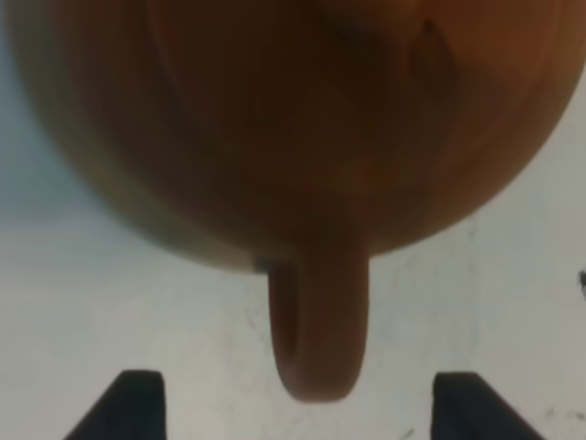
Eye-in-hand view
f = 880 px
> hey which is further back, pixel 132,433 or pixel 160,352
pixel 160,352
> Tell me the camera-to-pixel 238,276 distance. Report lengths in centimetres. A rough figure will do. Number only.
19
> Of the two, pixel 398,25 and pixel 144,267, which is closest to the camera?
pixel 398,25
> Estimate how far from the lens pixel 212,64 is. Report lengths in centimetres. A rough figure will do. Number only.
11
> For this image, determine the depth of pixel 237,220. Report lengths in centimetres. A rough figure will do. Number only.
12
